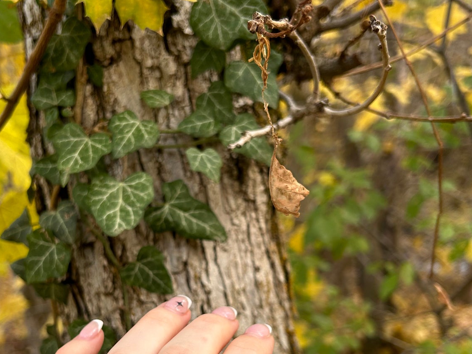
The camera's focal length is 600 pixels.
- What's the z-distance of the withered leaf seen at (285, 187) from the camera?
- approx. 0.280m
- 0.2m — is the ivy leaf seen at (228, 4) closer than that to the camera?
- nope
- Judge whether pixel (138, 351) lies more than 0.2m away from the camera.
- yep
